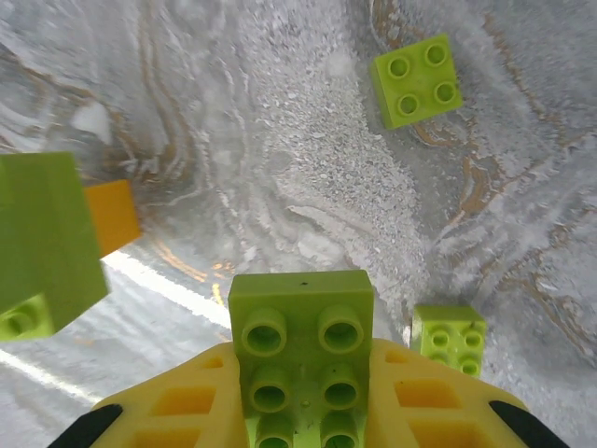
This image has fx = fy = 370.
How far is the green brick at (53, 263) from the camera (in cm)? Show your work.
Physical size ≈ 6.5 cm
Edge pixels: (53, 153), (53, 331)
Size in the image = 331 − 153 = 178 px
Distance = focal length × physical size ÷ size in the image = 370 × 6.5 ÷ 178 = 13.5 cm
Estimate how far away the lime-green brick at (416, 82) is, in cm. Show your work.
Physical size ≈ 3.1 cm
Edge pixels: (406, 46), (426, 117)
Size in the image = √((426 − 406)² + (117 − 46)²) = 74 px
Distance = focal length × physical size ÷ size in the image = 370 × 3.1 ÷ 74 = 15.5 cm
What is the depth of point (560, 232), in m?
0.187
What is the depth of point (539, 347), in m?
0.202
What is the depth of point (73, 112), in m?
0.185
